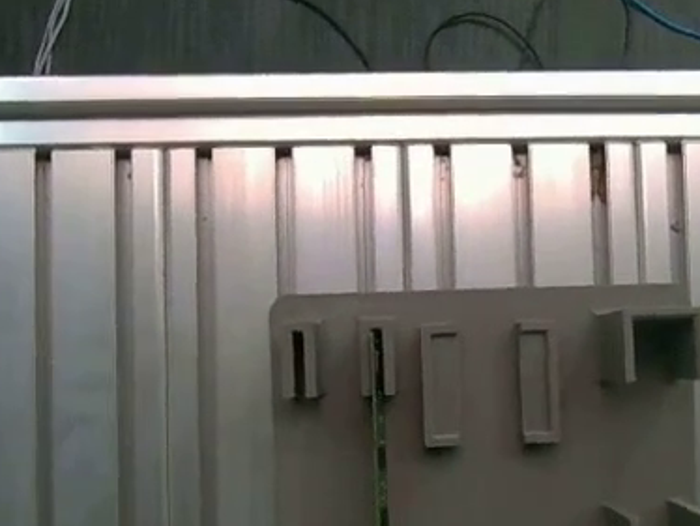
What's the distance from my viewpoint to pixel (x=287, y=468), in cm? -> 35.5 cm
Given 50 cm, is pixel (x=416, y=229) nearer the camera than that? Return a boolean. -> True
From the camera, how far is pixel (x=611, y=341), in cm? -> 33.5 cm
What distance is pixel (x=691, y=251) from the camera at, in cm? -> 36.6 cm
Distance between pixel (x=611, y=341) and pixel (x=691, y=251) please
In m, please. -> 0.074 m
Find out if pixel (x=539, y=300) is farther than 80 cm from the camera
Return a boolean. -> False
